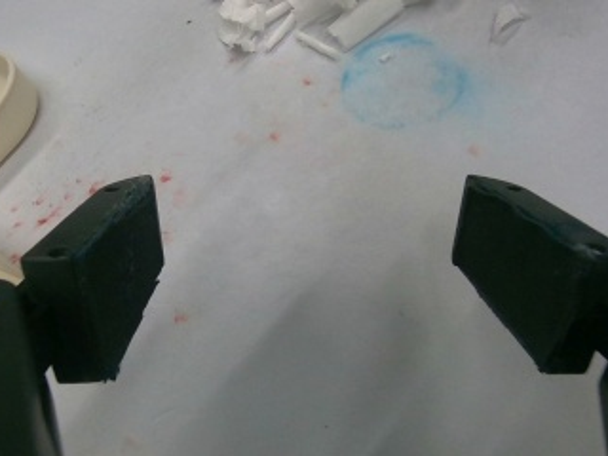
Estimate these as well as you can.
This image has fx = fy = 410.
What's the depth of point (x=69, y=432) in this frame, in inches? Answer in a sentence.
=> Point (x=69, y=432) has a depth from the camera of 4.6 inches.
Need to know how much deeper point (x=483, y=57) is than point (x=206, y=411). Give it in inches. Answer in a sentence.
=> Relative to point (x=206, y=411), point (x=483, y=57) is further back by 1.6 inches.
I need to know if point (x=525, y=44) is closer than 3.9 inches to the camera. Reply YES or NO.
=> NO
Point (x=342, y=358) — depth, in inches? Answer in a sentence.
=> The distance from the camera to point (x=342, y=358) is 4.5 inches.
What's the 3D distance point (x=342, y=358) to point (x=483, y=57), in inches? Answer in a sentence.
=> The direct distance between point (x=342, y=358) and point (x=483, y=57) works out to 4.7 inches.
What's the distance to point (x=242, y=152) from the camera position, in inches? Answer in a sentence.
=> The range from the camera to point (x=242, y=152) is 6.1 inches.
